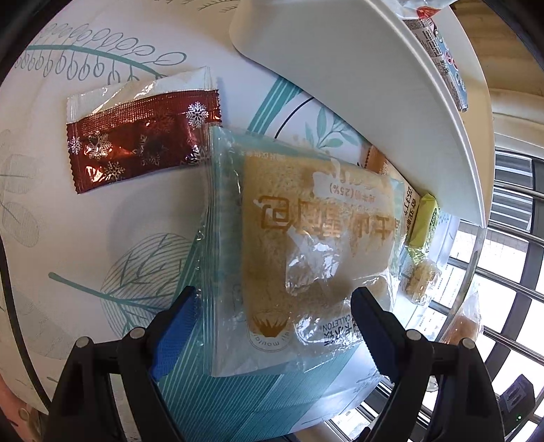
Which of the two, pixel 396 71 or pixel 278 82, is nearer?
pixel 396 71

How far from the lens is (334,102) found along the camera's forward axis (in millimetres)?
120

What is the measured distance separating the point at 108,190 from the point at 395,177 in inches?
7.77

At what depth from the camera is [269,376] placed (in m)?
0.158

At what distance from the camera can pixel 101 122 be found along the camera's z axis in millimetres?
71

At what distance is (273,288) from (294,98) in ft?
0.354

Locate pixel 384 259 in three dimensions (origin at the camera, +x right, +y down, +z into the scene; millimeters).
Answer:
(70, 23, 120)

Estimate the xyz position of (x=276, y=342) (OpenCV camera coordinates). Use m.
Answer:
(0.002, 0.062, 0.099)

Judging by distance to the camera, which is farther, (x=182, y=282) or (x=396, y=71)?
(x=182, y=282)

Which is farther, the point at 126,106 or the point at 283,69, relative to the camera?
the point at 283,69

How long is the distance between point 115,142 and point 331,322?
0.145 meters

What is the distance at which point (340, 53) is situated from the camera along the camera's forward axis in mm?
76

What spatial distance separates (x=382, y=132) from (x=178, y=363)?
0.219m

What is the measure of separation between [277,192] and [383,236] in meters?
0.072

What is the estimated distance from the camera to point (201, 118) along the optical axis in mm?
93

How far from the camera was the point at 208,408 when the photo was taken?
0.135 meters

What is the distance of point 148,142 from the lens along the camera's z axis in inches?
3.34

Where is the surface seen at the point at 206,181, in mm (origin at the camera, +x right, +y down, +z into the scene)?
(-31, -19, 99)

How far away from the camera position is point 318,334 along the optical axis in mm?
106

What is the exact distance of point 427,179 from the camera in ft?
0.538

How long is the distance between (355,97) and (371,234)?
0.082 meters
